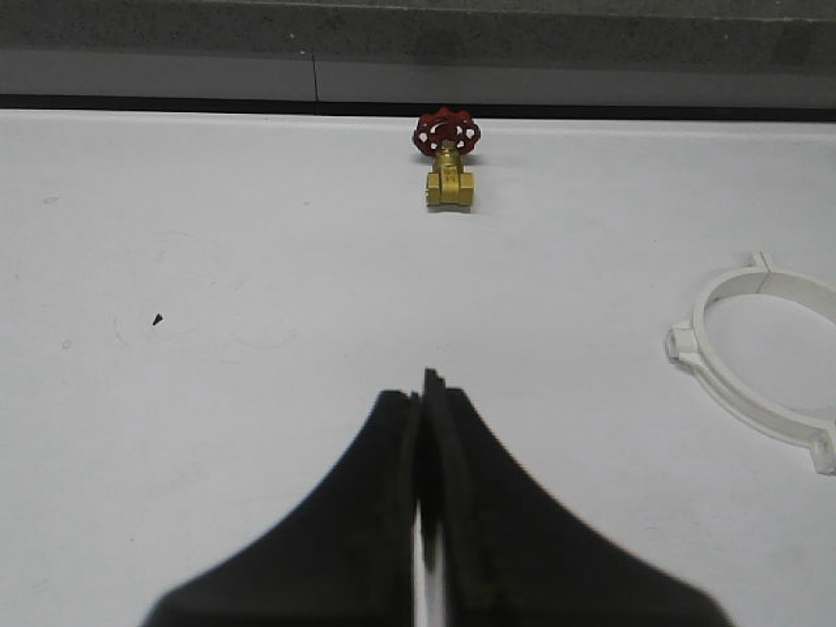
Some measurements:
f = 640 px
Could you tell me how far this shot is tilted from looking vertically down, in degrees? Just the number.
39
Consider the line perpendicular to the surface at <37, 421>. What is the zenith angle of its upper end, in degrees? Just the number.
0
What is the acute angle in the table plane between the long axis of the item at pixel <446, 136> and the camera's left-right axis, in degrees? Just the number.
83
